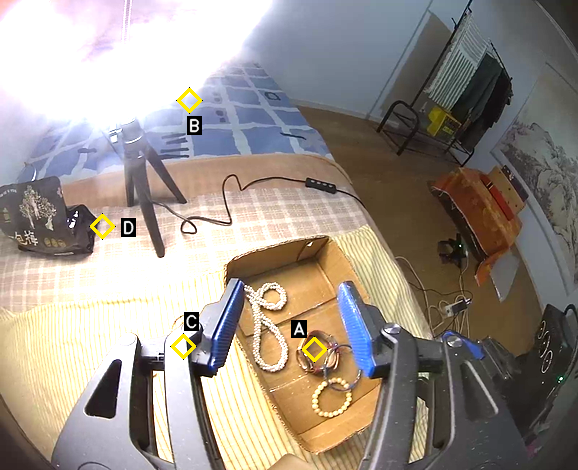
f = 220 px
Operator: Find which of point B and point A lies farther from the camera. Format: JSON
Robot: {"value": "point B"}
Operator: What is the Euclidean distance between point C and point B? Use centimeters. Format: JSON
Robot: {"value_cm": 79.7}
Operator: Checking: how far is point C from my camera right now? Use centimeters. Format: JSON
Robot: {"value_cm": 6.4}
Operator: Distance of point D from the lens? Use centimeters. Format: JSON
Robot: {"value_cm": 28.4}
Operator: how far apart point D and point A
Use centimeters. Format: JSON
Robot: {"value_cm": 39.6}
